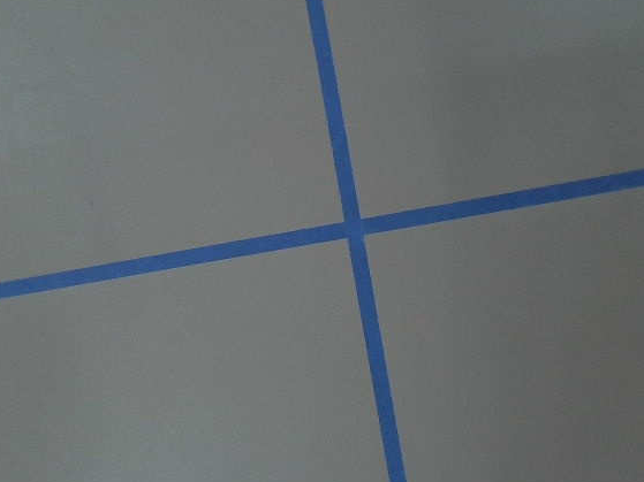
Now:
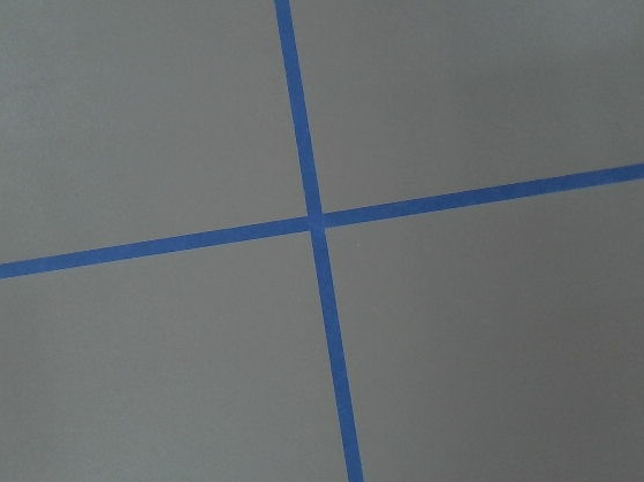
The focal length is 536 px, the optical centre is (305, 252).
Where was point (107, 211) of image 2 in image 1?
[126, 220]
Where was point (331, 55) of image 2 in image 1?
[367, 44]
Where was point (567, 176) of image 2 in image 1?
[632, 173]
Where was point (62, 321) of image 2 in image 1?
[81, 341]
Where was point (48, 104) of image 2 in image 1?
[59, 105]
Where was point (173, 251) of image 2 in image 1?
[198, 263]
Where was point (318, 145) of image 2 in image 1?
[355, 144]
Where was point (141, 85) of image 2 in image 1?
[159, 82]
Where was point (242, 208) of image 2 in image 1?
[272, 215]
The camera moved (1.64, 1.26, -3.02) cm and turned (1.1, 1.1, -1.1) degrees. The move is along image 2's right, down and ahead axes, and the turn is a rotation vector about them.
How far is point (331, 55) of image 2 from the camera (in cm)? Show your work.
Match in image 1: (367, 44)
Lens distortion: small
Corrected for the turn = (367, 44) rotated by (-1.1, -1.1, 1.1) degrees = (360, 57)
Disparity in x = 360 - 331 = 29 px
Pixels from centre = 360 - 305 = 55 px
Depth = (focal length · move right - pixels from centre · move ahead) / disparity = (536 · 1.64 - 55 · (-3.02)) / 29 = (879.04 - (-166.1)) / 29 = 1045.14 / 29 = 36.0 cm
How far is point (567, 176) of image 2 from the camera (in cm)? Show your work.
Match in image 1: (632, 173)
Lens distortion: small
Corrected for the turn = (632, 173) rotated by (-1.1, -1.1, 1.1) degrees = (619, 190)
Disparity in x = 619 - 567 = 52 px
Pixels from centre = 619 - 305 = 314 px
Depth = (focal length · move right - pixels from centre · move ahead) / disparity = (536 · 1.64 - 314 · (-3.02)) / 52 = (879.04 - (-948.28)) / 52 = 1827.32 / 52 = 35.1 cm
